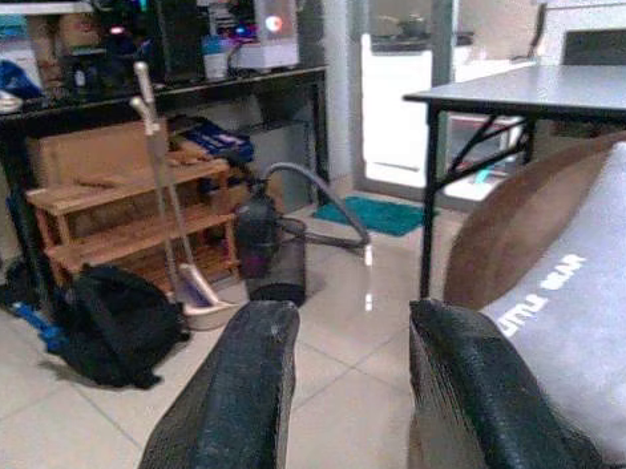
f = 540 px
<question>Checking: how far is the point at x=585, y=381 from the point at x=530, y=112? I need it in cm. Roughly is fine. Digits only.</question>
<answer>66</answer>
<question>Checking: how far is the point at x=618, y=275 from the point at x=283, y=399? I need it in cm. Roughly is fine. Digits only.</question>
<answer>66</answer>
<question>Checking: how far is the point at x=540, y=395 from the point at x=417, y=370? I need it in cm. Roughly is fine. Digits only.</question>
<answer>3</answer>
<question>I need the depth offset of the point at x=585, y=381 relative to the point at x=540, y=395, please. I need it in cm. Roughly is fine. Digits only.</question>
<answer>51</answer>
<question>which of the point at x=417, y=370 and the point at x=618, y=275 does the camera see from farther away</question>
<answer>point at x=618, y=275</answer>
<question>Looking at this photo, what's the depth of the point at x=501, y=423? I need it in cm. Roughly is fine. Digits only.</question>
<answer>6</answer>
